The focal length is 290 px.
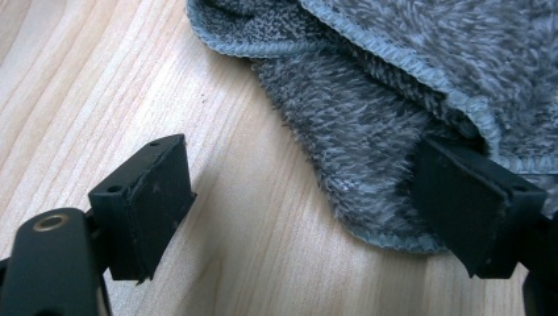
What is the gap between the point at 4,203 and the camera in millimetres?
101

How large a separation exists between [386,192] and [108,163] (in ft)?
0.324

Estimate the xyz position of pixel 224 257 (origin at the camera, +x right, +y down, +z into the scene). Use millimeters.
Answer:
(-18, 33, 95)

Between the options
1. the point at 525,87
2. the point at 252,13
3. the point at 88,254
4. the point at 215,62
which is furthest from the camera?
the point at 215,62

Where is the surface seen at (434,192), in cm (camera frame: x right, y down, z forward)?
(4.3, 1.0, 7.9)

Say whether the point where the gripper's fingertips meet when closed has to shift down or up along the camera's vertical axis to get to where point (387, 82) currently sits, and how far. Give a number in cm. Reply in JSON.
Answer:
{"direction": "up", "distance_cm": 2.6}

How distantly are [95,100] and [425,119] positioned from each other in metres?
0.124

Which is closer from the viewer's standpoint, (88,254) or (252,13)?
(88,254)

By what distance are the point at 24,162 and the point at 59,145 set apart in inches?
0.53

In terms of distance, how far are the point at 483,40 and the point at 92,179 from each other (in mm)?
136

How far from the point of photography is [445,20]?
0.084m

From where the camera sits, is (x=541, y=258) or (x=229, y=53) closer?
(x=541, y=258)

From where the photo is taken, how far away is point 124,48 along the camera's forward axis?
0.410ft

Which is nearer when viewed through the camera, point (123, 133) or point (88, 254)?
point (88, 254)

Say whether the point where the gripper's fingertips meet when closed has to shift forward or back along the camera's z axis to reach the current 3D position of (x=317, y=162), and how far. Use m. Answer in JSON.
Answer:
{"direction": "back", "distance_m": 0.021}

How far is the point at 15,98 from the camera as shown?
0.380ft

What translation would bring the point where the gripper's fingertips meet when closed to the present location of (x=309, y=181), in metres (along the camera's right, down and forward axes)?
(0.000, 0.006, -0.015)

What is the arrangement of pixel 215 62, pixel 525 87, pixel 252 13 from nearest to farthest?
pixel 525 87, pixel 252 13, pixel 215 62

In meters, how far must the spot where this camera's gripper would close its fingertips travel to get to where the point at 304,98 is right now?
0.028

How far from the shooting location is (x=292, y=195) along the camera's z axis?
0.335ft

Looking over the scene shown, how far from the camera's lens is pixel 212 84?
0.119 m

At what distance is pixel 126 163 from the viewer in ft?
0.244

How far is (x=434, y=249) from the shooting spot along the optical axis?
3.38 inches

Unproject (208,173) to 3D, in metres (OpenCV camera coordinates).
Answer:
(-0.026, 0.005, 0.105)

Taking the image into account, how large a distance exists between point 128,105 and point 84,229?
0.221ft

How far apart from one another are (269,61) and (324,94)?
0.079 feet

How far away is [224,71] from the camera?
12.1cm
